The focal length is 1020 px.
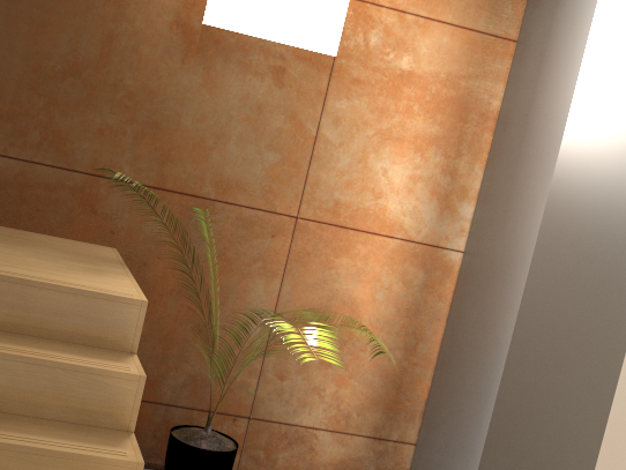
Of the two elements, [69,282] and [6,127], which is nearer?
[69,282]

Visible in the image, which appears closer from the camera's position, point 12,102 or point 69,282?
point 69,282

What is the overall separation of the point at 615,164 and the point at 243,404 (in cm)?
191

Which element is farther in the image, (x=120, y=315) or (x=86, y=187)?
(x=86, y=187)

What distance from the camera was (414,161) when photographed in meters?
4.60

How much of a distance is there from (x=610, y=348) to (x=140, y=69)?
210 centimetres

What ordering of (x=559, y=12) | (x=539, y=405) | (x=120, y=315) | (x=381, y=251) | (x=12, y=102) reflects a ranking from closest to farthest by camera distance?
(x=120, y=315), (x=539, y=405), (x=12, y=102), (x=559, y=12), (x=381, y=251)

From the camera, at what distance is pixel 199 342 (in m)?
4.44

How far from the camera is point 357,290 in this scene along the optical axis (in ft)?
15.1

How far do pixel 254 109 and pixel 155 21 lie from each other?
0.56 metres

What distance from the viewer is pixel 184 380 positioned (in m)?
4.45

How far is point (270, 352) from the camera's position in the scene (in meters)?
4.54

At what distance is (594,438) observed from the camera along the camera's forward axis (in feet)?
11.5

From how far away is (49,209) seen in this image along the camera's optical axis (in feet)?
13.6

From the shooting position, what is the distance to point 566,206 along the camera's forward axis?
3797 mm

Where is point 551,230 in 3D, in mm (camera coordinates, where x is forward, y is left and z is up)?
(3844, -867, 19)

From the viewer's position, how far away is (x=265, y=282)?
4.48 metres

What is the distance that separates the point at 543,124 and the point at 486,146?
1.42ft

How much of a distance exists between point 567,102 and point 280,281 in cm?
141

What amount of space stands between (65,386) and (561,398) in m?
1.72

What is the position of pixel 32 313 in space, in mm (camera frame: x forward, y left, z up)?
(3220, 895, -252)

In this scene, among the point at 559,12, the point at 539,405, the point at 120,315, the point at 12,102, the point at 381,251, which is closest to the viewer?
the point at 120,315

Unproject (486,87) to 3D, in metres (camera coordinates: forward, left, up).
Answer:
(4.64, -0.77, 0.66)
